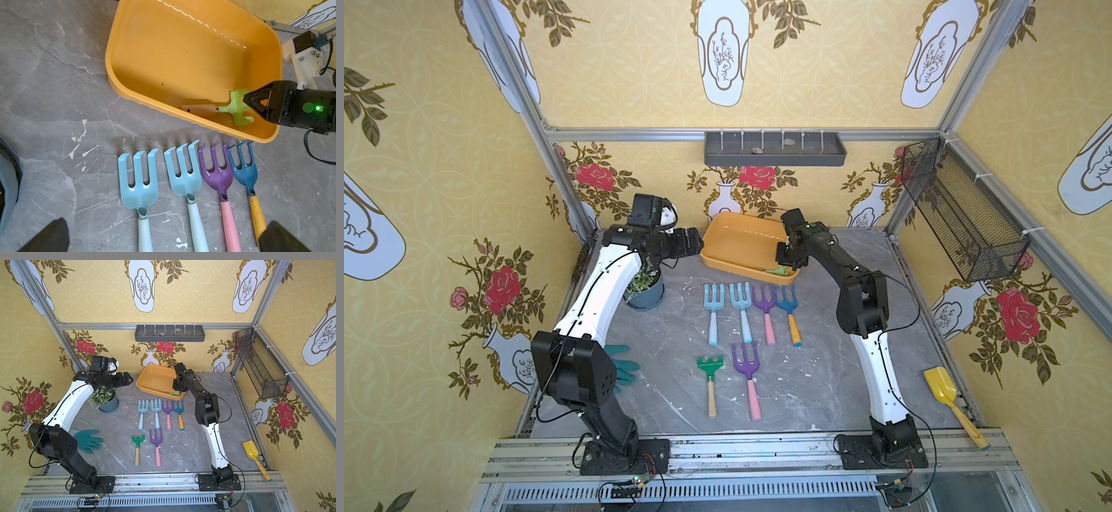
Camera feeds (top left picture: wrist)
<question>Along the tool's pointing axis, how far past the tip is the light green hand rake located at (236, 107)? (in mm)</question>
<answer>316</answer>
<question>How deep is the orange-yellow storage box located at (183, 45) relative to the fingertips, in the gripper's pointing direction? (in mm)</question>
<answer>379</answer>
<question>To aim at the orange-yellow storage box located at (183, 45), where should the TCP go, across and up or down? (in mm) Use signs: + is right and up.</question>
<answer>[48, 22]</answer>
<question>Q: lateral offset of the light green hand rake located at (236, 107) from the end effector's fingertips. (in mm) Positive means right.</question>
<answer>155</answer>
